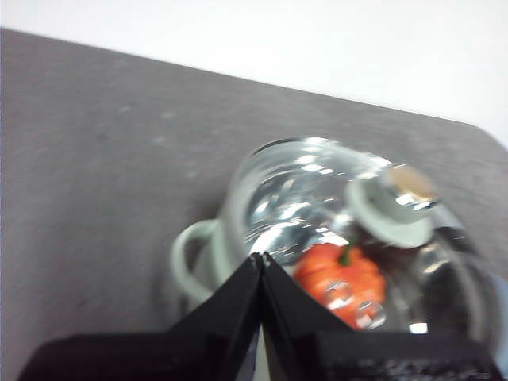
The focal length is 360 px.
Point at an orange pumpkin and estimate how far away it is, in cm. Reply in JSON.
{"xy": [340, 278], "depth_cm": 29.9}
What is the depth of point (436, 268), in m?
0.352
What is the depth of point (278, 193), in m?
0.355
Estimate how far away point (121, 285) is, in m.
0.346
